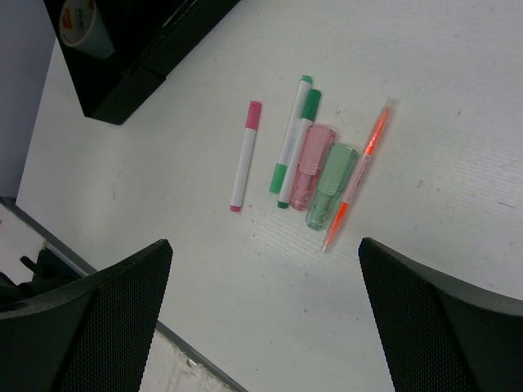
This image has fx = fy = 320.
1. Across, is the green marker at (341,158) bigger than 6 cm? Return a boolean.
false
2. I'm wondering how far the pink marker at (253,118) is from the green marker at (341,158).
The distance from the green marker at (341,158) to the pink marker at (253,118) is 11.0 cm.
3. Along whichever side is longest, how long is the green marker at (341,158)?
At full length, the green marker at (341,158) measures close to 8.5 cm.
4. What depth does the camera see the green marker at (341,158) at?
Along the camera's viewing axis, the green marker at (341,158) is 29.7 cm out.
